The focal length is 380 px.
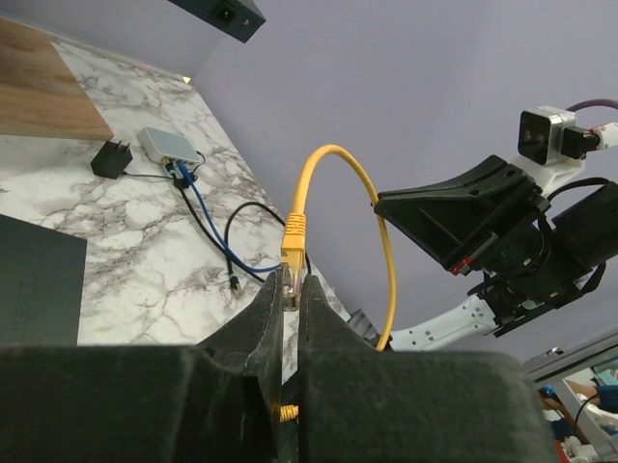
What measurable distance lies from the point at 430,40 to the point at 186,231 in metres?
0.609

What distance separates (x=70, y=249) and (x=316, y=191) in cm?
57.7

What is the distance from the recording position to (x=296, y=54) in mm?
878

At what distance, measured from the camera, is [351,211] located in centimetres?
88.3

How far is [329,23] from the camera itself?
0.837m

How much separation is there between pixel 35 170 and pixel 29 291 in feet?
0.634

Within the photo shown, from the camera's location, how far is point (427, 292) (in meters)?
0.841

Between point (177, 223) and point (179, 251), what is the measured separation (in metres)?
0.059

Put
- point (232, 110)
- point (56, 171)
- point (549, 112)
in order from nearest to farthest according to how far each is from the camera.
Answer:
point (549, 112) → point (56, 171) → point (232, 110)

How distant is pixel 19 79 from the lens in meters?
0.520

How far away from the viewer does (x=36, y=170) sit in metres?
0.471

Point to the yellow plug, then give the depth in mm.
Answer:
[294, 242], 149 mm

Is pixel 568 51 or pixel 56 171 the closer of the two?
pixel 56 171

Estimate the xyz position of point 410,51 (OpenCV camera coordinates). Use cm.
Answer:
(20.6, -38.4, 78.1)

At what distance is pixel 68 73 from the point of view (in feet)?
1.981

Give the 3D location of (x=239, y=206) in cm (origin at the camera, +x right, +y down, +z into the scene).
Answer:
(-14.9, -6.1, 78.6)

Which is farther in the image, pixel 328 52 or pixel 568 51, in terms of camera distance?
pixel 328 52

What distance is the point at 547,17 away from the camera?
0.677 m
